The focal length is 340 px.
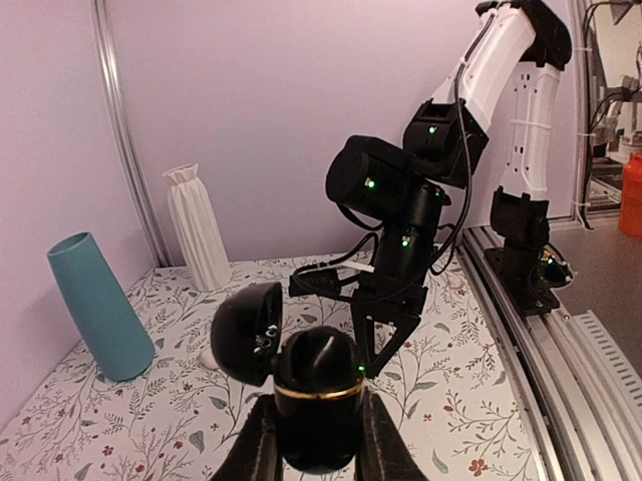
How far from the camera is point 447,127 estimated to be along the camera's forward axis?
0.301 m

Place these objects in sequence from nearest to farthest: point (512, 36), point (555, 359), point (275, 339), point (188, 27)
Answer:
point (275, 339) < point (512, 36) < point (555, 359) < point (188, 27)

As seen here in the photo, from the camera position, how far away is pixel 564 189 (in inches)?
24.64

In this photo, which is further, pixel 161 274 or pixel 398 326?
pixel 161 274

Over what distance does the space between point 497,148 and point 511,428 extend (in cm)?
55.1

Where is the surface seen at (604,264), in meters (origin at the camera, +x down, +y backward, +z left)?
(0.050, -0.466, -0.515)

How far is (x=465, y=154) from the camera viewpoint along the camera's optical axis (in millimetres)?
304

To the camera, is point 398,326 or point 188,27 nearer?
point 398,326

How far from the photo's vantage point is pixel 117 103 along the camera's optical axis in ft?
2.190

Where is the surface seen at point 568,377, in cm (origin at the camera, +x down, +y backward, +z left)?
(16.4, -30.0, -29.0)

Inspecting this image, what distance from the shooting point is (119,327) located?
408mm

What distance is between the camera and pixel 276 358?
7.9cm

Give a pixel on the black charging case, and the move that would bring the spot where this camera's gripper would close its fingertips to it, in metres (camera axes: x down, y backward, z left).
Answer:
(319,402), offset (-0.016, 0.027, 0.000)

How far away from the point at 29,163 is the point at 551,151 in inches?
40.33

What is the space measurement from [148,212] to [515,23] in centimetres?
82.8

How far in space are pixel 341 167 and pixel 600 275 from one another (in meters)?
0.495

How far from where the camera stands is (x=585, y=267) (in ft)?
1.555

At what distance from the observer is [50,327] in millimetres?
469
